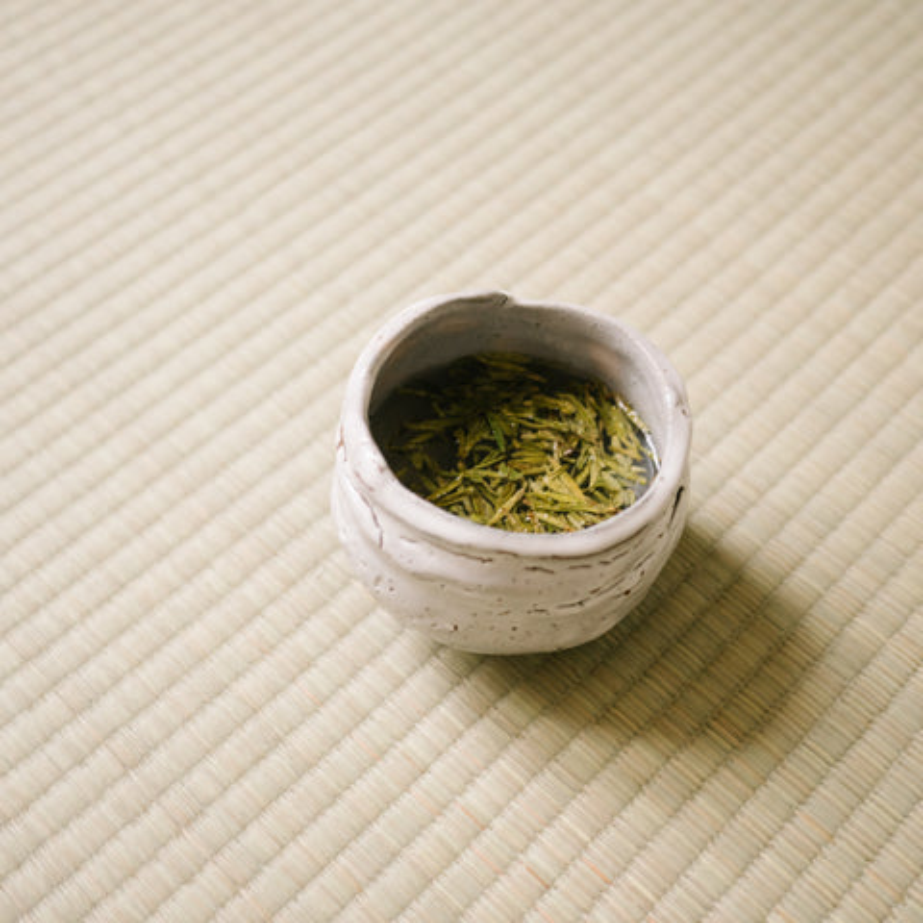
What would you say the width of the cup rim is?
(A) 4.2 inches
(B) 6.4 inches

A

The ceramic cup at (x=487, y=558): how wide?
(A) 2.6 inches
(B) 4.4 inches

B

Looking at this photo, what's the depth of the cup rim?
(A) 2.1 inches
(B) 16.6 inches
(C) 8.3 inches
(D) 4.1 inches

B

